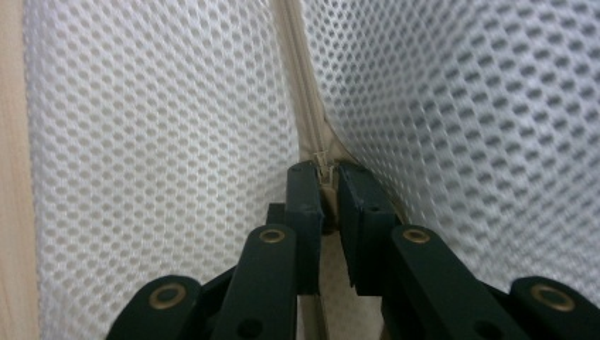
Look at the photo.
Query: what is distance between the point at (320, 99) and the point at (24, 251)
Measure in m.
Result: ~0.126 metres
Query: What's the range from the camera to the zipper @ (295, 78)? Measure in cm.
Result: ~10.0 centimetres
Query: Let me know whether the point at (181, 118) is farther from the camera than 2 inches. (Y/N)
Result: Y
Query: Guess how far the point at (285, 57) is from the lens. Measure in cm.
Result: ~9.9 centimetres
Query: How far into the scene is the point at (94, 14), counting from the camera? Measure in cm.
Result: ~8.9 centimetres
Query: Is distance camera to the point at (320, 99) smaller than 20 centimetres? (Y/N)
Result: Y
